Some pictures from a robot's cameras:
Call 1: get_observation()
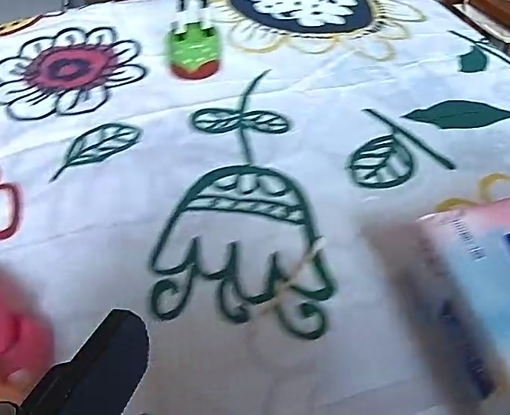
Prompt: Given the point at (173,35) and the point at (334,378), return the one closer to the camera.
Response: point at (334,378)

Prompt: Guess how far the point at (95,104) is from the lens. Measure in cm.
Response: 34.3

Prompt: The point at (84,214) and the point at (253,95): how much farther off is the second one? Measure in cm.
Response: 8.6

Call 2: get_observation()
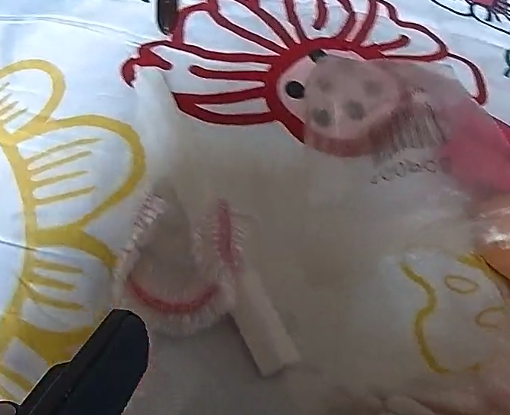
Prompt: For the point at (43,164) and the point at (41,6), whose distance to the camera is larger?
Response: point at (41,6)

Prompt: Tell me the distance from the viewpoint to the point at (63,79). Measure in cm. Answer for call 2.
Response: 20.3

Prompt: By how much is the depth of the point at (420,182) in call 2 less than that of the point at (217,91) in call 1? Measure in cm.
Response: 17.9

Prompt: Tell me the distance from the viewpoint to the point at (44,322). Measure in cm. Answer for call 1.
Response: 21.9

